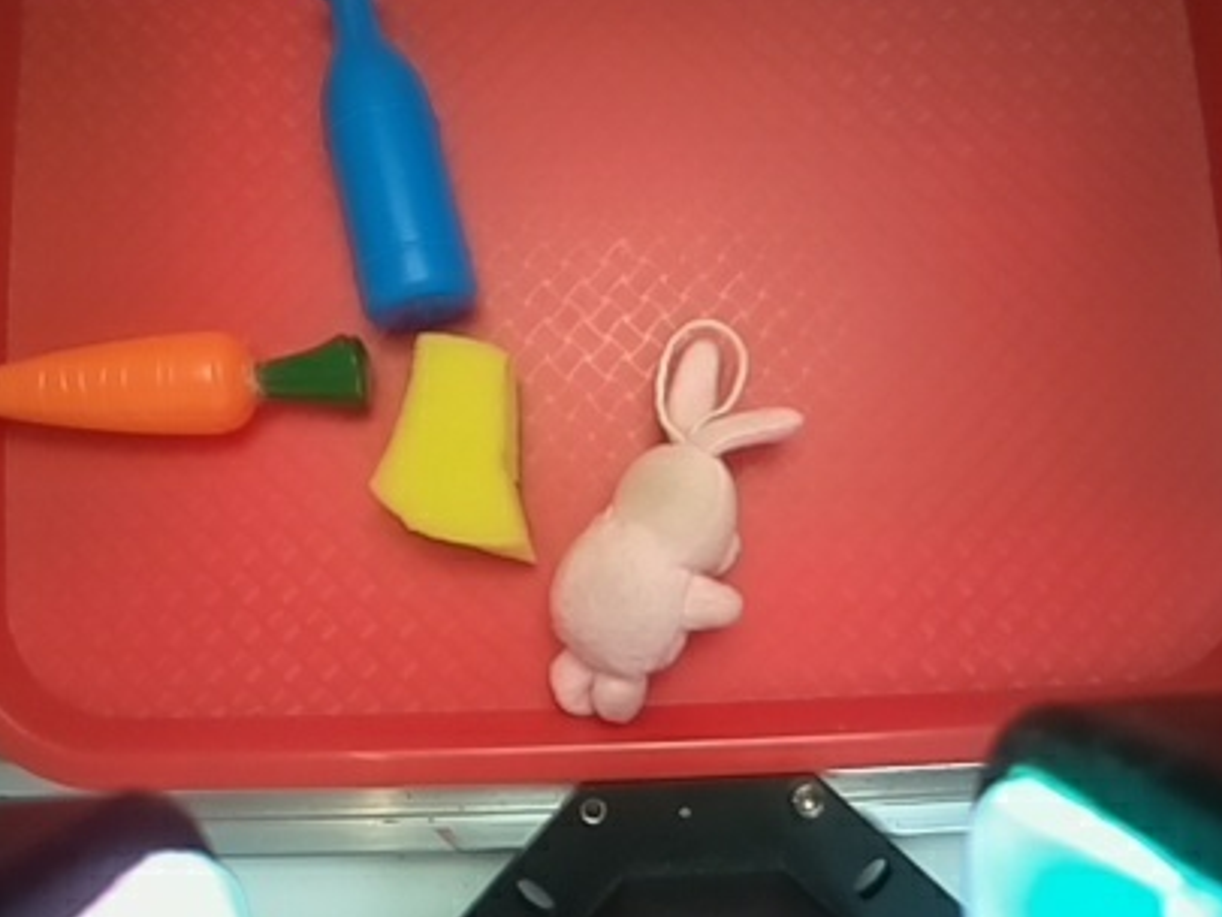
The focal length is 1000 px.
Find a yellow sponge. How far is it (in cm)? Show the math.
Pixel: (463, 453)
Edge pixels: (447, 544), (496, 348)
Size in pixels = √((496 - 447)² + (544 - 348)²) = 202 px
Real size ≈ 5.6 cm
Depth = focal length × real size / size in pixels = 1000 × 5.6 / 202 = 27.7 cm
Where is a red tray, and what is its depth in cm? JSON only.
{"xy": [1154, 221], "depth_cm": 30.8}
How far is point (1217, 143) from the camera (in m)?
0.308
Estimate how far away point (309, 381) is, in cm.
28.5
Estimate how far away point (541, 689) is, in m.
0.291
